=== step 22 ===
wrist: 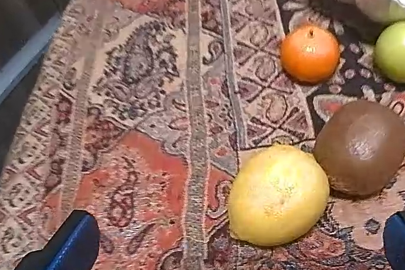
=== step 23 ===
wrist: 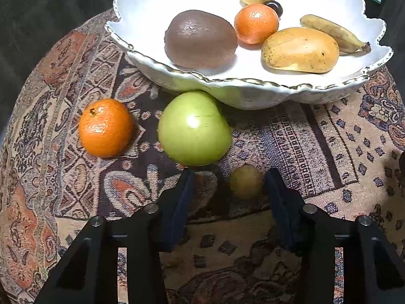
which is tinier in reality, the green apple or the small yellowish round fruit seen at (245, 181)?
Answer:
small yellowish round fruit
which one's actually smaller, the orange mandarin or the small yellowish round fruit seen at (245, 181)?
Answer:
small yellowish round fruit
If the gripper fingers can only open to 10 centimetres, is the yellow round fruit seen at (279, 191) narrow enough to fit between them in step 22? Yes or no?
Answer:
yes
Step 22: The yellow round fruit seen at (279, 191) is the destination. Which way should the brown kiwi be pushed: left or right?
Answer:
left
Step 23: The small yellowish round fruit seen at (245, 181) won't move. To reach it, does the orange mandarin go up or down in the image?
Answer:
down
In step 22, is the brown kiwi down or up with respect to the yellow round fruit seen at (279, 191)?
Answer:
up
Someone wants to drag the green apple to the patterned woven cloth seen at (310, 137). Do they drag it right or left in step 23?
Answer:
right
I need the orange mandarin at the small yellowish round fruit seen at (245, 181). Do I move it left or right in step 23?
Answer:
right
